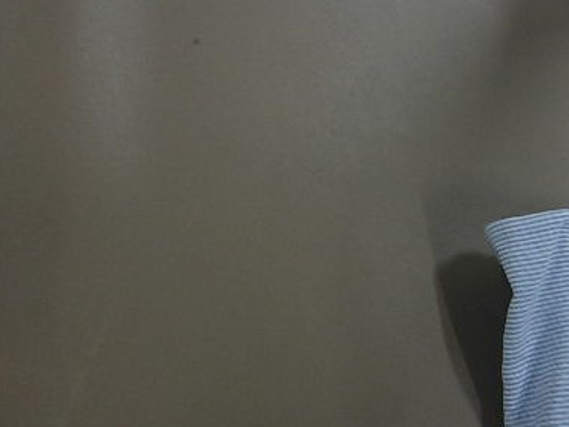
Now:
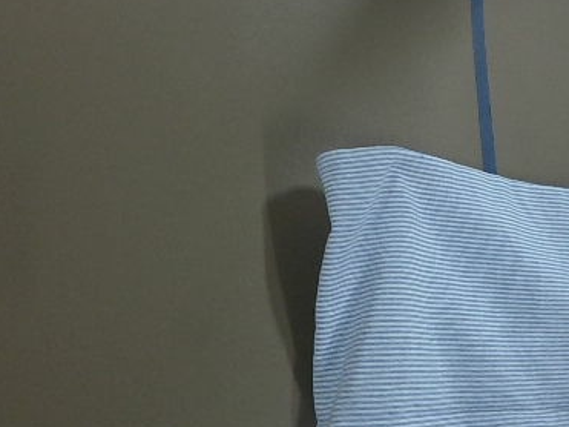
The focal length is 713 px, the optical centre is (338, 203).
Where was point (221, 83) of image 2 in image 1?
[382, 162]
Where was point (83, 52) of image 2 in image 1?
[262, 148]
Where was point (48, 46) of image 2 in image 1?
[231, 146]
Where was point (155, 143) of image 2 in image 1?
[334, 225]
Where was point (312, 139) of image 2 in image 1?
[468, 205]
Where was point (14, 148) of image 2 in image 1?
[217, 244]
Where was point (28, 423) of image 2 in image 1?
out of view
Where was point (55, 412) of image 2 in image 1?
out of view
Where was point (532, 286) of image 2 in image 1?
out of view
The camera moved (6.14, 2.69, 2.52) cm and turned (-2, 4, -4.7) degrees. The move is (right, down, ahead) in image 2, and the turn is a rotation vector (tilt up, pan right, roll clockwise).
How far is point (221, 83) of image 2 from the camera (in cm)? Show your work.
In image 1: (382, 162)
Lens distortion: small
Corrected for the turn = (382, 162) rotated by (2, -4, 4.7) degrees = (336, 139)
Shift in x = 336 − 221 = 115 px
Pixels from centre = 336 − 338 = -2 px
Depth = (focal length × move right − pixels from centre × move ahead) ÷ shift = (713 × 6.14 − (-2) × 2.52) ÷ 115 = (4377.82 − (-5.04)) ÷ 115 = 4382.86 ÷ 115 = 38.1 cm
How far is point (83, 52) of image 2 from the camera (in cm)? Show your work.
In image 1: (262, 148)
Lens distortion: small
Corrected for the turn = (262, 148) rotated by (2, -4, 4.7) degrees = (217, 114)
Shift in x = 217 − 83 = 134 px
Pixels from centre = 217 − 338 = -121 px
Depth = (focal length × move right − pixels from centre × move ahead) ÷ shift = (713 × 6.14 − (-121) × 2.52) ÷ 134 = (4377.82 − (-304.92)) ÷ 134 = 4682.74 ÷ 134 = 34.9 cm
